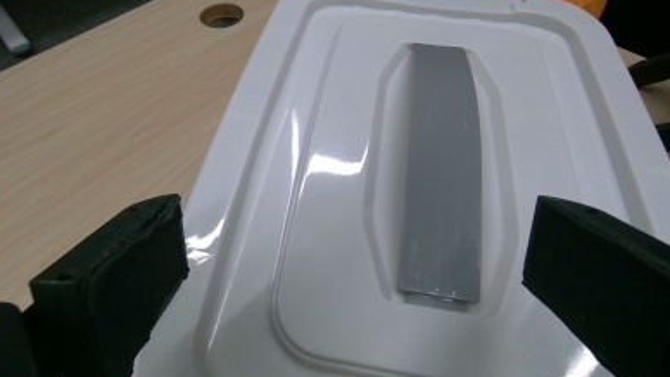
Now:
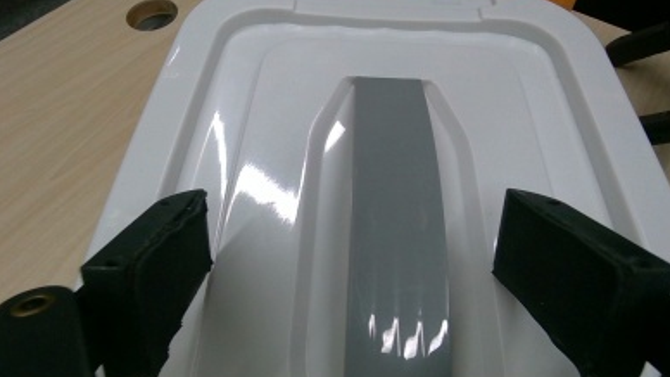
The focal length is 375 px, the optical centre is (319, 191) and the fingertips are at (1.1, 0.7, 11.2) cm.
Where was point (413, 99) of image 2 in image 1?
[459, 63]
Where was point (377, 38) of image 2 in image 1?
[430, 20]
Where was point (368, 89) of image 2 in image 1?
[423, 50]
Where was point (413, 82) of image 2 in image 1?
[458, 49]
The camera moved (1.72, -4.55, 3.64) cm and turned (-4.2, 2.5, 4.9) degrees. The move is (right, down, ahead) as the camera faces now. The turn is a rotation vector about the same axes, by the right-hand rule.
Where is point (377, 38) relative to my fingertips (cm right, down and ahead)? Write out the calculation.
In image 1: (430, 20)
Lens distortion: small
Without the rotation = (430, 20) rotated by (4.2, -2.5, -4.9) degrees = (400, -21)
Shift in y = -21 − 38 = -59 px
Pixels from centre = -21 − 191 = -212 px
Depth = (focal length × move down − pixels from centre × move ahead) / shift = (375 × (-4.55) − (-212) × 3.64) / (-59) = (-1706.25 − (-771.68)) / (-59) = -934.57 / (-59) = 15.8 cm
Right of the camera = (x − centre x) × depth / focal length = (377 − 319) × 15.8 / 375 = 2.4 cm
Down from the camera = (y − centre y) × depth / focal length = (38 − 191) × 15.8 / 375 = -6.4 cm
From the fingertips = (right, down, depth) − fingertips = (2.4, -6.4, 15.8) − (1.1, 0.7, 11.2) = (1.3, -7.1, 4.6) cm
Between the fingers? no
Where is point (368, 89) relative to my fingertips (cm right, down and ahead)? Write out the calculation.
In image 1: (423, 50)
Lens distortion: small
Without the rotation = (423, 50) rotated by (4.2, -2.5, -4.9) degrees = (395, 11)
Shift in y = 11 − 89 = -78 px
Pixels from centre = 11 − 191 = -180 px
Depth = (focal length × move down − pixels from centre × move ahead) / shift = (375 × (-4.55) − (-180) × 3.64) / (-78) = (-1706.25 − (-655.2)) / (-78) = -1051.05 / (-78) = 13.5 cm
Right of the camera = (x − centre x) × depth / focal length = (368 − 319) × 13.5 / 375 = 1.8 cm
Down from the camera = (y − centre y) × depth / focal length = (89 − 191) × 13.5 / 375 = -3.7 cm
From the fingertips = (right, down, depth) − fingertips = (1.8, -3.7, 13.5) − (1.1, 0.7, 11.2) = (0.7, -4.4, 2.3) cm
Between the fingers? no
